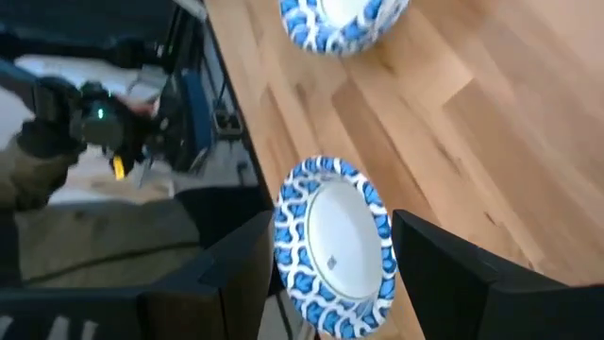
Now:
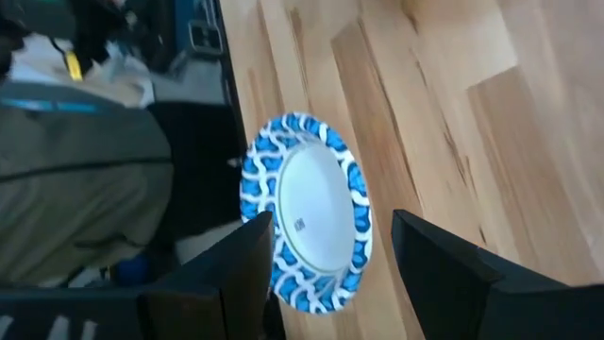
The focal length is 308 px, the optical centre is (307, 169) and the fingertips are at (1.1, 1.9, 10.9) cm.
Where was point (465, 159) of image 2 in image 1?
[457, 159]
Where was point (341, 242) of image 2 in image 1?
[371, 265]
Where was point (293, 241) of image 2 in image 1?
[328, 279]
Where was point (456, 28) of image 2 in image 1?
[423, 65]
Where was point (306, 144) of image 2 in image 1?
[325, 185]
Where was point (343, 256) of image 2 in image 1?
[375, 280]
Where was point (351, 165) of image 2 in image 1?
[365, 184]
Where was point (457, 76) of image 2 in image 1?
[432, 99]
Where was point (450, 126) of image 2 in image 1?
[438, 137]
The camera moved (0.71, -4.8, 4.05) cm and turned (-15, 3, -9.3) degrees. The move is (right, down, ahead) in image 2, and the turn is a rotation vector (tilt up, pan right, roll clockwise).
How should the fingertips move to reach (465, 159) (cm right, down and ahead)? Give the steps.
Same point in image 1: (457, 159)
Lens distortion: small
With the camera's turn undone = (457, 159) rotated by (15, -3, 9.3) degrees = (448, 101)
Parallax in y = 101 - 159 = -58 px
Pixels from centre = 101 - 169 = -68 px
Depth = (focal length * move down - pixels from centre * move ahead) / parallax = (308 * (-4.8) - (-68) * 4.05) / (-58) = (-1478.4 - (-275.4)) / (-58) = -1203 / (-58) = 20.7 cm
Right of the camera = (x - centre x) * depth / focal length = (465 - 307) * 20.7 / 308 = 10.6 cm
Down from the camera = (y - centre y) * depth / focal length = (159 - 169) * 20.7 / 308 = -0.7 cm
Offset = (right, down, depth) - fingertips = (10.6, -0.7, 20.7) - (1.1, 1.9, 10.9) = (9.5, -2.6, 9.8) cm
Between the fingers? no
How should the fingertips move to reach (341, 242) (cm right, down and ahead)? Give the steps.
Same point in image 1: (371, 265)
Lens distortion: small
With the camera's turn undone = (371, 265) rotated by (15, -3, 9.3) degrees = (343, 188)
Parallax in y = 188 - 242 = -54 px
Pixels from centre = 188 - 169 = 19 px
Depth = (focal length * move down - pixels from centre * move ahead) / parallax = (308 * (-4.8) - 19 * 4.05) / (-54) = (-1478.4 - 76.95) / (-54) = -1555.35 / (-54) = 28.8 cm
Right of the camera = (x - centre x) * depth / focal length = (341 - 307) * 28.8 / 308 = 3.2 cm
Down from the camera = (y - centre y) * depth / focal length = (242 - 169) * 28.8 / 308 = 6.8 cm
Offset = (right, down, depth) - fingertips = (3.2, 6.8, 28.8) - (1.1, 1.9, 10.9) = (2.1, 4.9, 17.9) cm
Between the fingers? no
